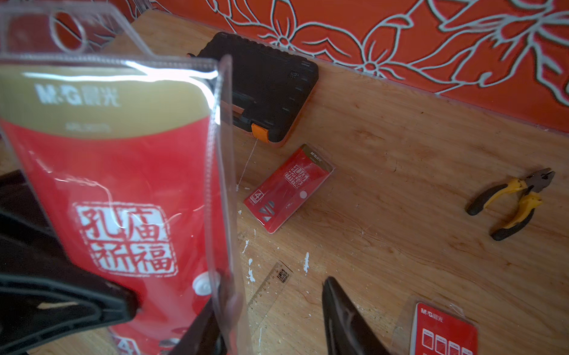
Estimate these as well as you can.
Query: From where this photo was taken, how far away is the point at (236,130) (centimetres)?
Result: roughly 43.5 cm
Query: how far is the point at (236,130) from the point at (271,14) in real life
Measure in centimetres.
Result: roughly 30.2 cm
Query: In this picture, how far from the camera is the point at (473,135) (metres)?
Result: roughly 0.411 m
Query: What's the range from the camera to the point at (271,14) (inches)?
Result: roughly 19.7 in
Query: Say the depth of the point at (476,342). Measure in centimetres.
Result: roughly 28.3 cm
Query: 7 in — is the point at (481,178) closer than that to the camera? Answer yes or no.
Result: no
